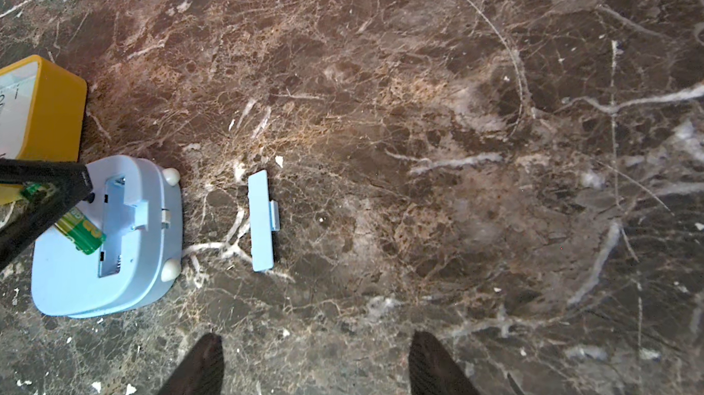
### whats the distance to the yellow clock from the gripper fingers
Measure in mm. A rough figure will do.
301 mm

### What distance is the battery from the robot's fingertips (mm)? A rough figure will do.
164 mm

### How far past the fingertips, in the pointing direction, is the alarm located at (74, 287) (mm)? A rough figure will do.
88 mm

### Would the gripper have to move left or right to meet the alarm?
Left

